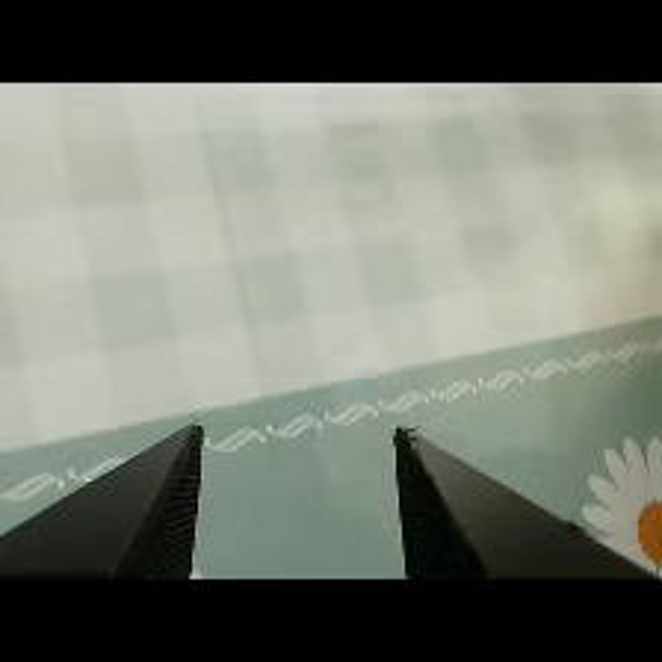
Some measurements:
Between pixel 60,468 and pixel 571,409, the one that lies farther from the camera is pixel 571,409.
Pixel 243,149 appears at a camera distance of 42.1cm.
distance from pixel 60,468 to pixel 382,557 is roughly 17.4cm
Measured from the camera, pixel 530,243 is 47.5cm away.
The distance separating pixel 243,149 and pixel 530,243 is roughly 20.0cm.
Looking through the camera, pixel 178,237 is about 39.4cm away.
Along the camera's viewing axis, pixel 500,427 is 43.1cm out.
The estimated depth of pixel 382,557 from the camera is 38.4cm.
